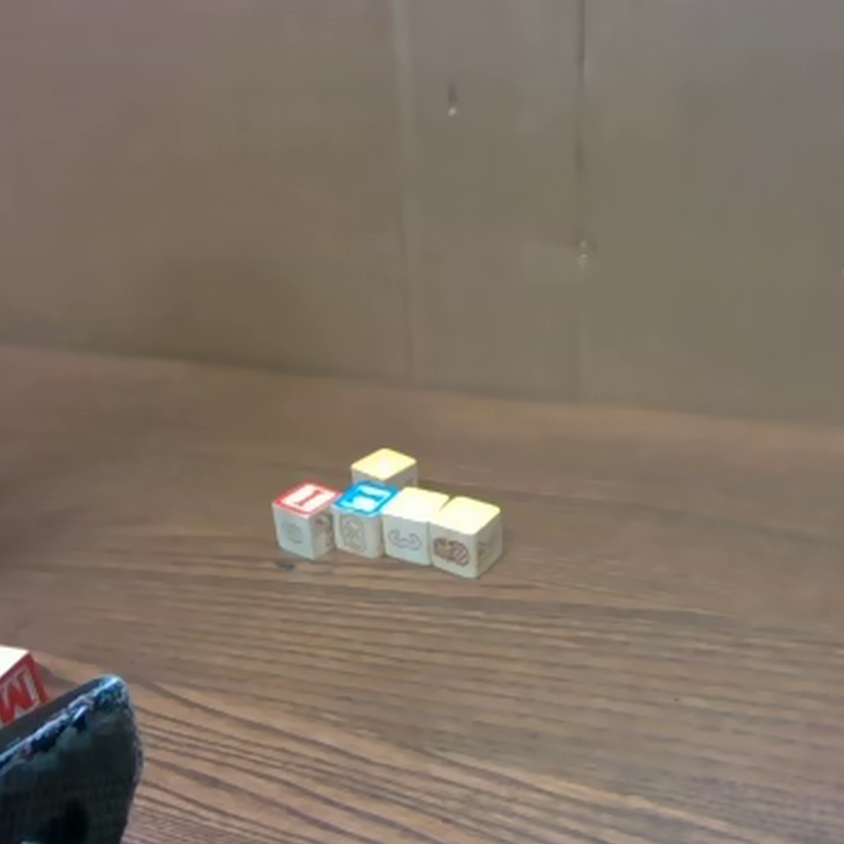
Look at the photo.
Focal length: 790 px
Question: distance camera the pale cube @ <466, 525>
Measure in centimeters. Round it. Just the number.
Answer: 42

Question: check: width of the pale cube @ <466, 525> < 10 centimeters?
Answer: Yes.

